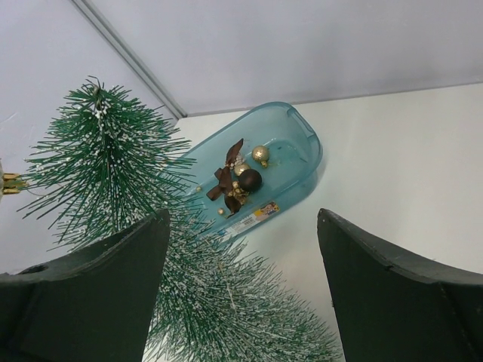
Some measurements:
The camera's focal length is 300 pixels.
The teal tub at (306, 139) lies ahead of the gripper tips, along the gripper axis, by 0.306m.
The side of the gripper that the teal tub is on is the right.
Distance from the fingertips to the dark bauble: 0.434m.
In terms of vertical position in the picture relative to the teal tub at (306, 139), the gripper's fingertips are further down.
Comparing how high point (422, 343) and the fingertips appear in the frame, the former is lower.
